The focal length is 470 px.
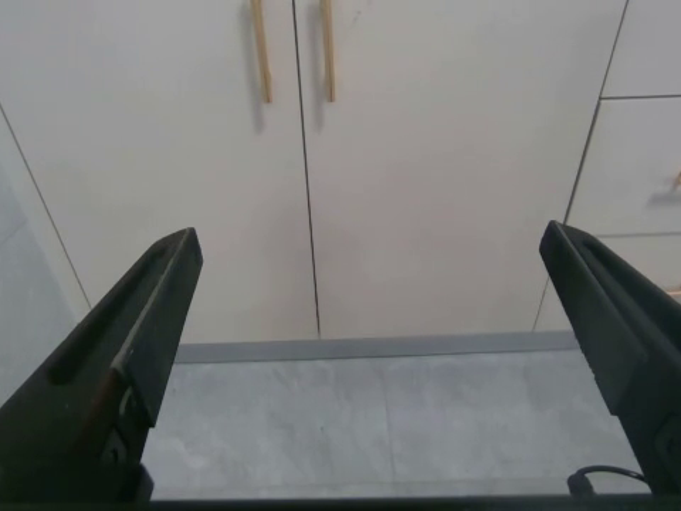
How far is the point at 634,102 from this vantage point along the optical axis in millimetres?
636

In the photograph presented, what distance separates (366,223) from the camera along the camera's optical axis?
74.8 centimetres

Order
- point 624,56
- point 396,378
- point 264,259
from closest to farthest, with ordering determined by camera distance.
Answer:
point 624,56 < point 264,259 < point 396,378

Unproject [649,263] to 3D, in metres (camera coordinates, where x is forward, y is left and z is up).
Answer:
(0.800, -0.546, -0.014)

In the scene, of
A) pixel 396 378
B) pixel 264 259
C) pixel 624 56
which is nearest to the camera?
pixel 624 56

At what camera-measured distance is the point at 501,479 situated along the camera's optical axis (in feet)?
2.666

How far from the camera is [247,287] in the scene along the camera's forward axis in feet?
2.711

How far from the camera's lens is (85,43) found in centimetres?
57.8

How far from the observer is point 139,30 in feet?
1.872

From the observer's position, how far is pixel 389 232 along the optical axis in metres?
0.760

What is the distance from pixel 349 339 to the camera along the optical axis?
93.1cm

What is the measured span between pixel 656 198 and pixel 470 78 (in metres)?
0.376

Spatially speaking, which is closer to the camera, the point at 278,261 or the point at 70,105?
the point at 70,105

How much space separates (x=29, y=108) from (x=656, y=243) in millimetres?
997

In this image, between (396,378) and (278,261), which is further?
(396,378)

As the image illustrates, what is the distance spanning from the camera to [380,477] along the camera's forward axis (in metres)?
0.825

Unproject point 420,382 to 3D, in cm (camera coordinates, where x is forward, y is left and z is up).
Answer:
(96.8, -17.2, -26.9)

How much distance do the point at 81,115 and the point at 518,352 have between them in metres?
0.927

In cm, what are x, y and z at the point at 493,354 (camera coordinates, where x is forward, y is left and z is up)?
(99.9, -33.6, -21.6)

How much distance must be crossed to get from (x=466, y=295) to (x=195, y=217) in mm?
497

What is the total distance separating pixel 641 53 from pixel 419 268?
440 mm

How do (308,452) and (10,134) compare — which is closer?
(10,134)

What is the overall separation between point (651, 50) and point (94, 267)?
2.975 ft
